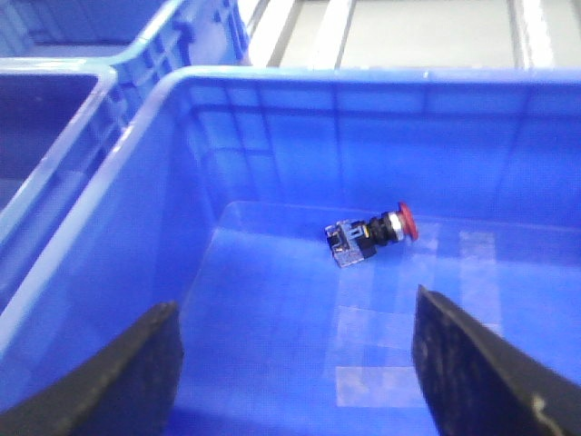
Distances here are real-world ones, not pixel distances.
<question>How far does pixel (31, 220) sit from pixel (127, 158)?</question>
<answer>roughly 7.6 cm</answer>
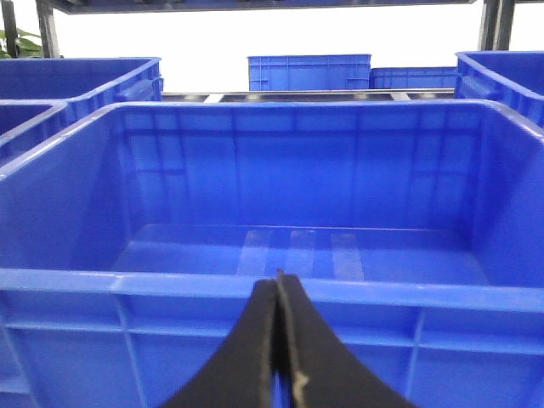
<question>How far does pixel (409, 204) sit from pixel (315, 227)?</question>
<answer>roughly 11.5 cm</answer>
